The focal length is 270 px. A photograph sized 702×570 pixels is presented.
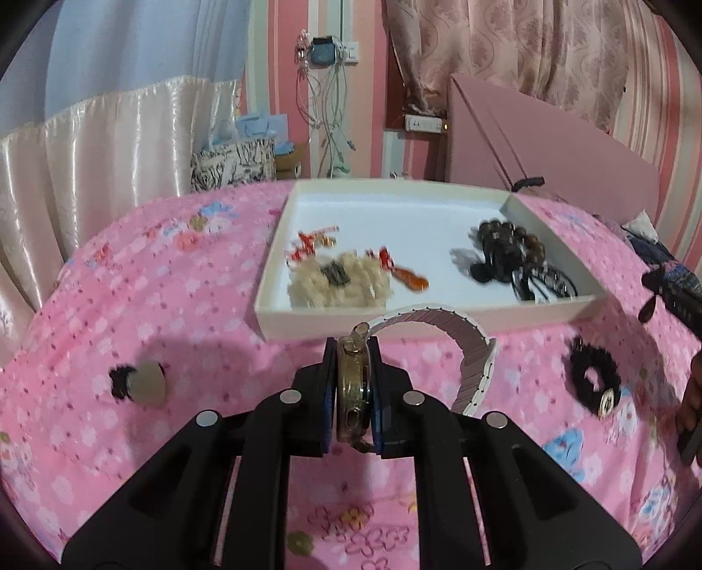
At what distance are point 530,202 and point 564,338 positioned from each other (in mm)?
327

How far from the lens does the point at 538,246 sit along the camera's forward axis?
0.28 meters

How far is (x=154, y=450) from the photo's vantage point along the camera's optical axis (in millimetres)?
109

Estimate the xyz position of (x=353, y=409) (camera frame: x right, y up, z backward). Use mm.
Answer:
(1, -41, -79)

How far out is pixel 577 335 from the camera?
7.38 inches

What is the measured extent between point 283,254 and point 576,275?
1.065 ft

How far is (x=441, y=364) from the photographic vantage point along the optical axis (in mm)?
175

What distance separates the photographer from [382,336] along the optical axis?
190 millimetres

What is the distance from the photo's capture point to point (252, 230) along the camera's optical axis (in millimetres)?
304

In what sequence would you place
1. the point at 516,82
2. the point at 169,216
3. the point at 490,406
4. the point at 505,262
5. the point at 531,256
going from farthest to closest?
the point at 516,82, the point at 169,216, the point at 531,256, the point at 505,262, the point at 490,406

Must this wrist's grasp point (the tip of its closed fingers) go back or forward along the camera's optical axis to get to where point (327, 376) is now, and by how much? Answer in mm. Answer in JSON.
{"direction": "back", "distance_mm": 42}

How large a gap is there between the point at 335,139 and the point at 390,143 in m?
0.22

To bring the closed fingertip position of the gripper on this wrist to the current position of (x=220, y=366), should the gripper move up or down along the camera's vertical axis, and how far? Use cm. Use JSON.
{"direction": "down", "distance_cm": 2.6}

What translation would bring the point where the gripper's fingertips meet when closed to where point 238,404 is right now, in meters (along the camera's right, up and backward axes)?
(-0.070, -0.043, -0.016)

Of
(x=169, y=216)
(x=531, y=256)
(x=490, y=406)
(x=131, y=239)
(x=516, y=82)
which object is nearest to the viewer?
(x=490, y=406)

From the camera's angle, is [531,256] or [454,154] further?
[454,154]

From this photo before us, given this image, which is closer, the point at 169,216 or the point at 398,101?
the point at 169,216

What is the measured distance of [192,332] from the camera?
0.613ft

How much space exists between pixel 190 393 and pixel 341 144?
102.5cm

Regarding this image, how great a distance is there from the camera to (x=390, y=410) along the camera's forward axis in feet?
0.24

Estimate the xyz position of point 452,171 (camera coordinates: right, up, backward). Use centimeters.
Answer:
(38.3, 41.1, -91.5)

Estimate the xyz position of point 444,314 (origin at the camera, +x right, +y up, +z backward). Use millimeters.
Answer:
(43, -16, -119)

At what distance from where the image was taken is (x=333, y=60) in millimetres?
743

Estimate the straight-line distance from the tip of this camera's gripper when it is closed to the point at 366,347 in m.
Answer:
0.04

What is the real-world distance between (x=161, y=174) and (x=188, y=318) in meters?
0.43

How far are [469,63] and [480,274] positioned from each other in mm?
1044
